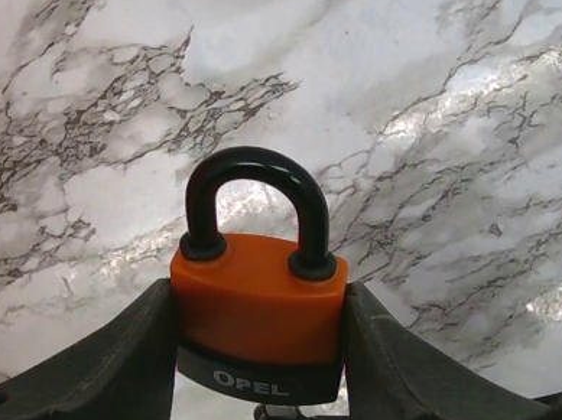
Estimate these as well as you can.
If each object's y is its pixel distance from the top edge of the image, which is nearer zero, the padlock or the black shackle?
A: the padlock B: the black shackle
B
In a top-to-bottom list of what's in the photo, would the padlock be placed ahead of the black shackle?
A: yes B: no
B
